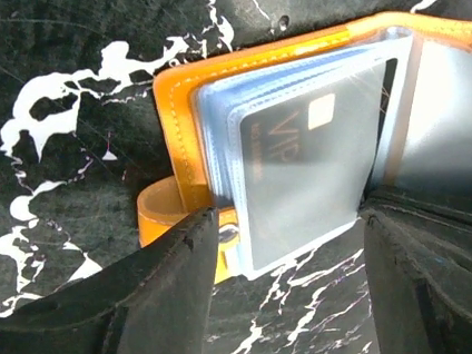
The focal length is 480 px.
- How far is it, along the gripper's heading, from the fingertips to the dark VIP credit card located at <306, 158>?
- The axial distance from the jaws to the dark VIP credit card located at <306, 158> is 1.9 centimetres.
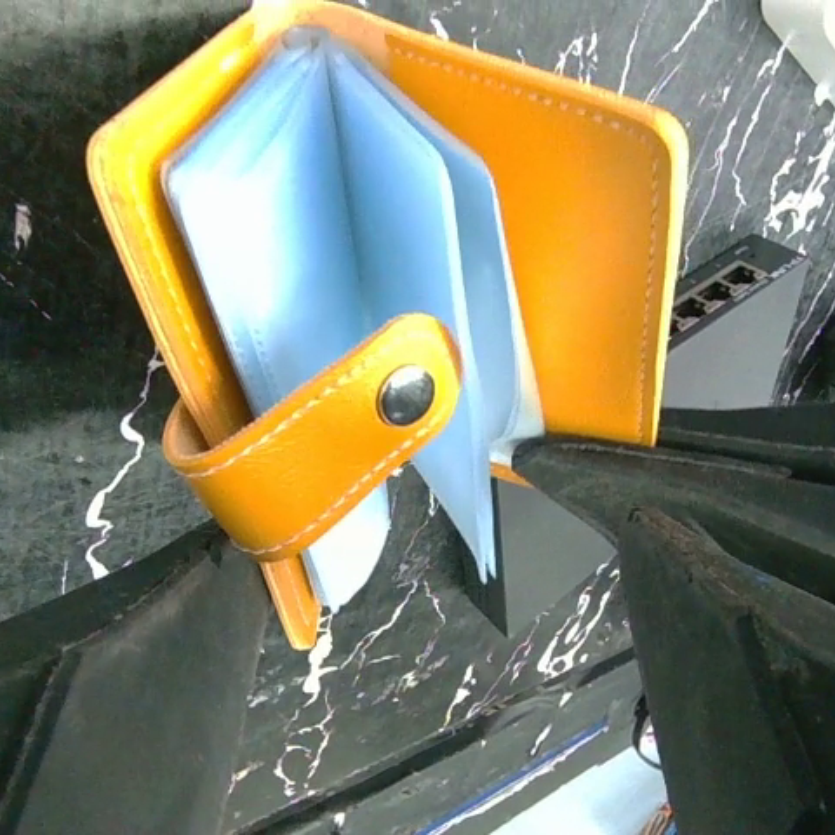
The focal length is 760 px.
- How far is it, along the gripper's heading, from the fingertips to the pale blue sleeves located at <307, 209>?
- The axial distance from the jaws to the pale blue sleeves located at <307, 209> is 1.8 centimetres.
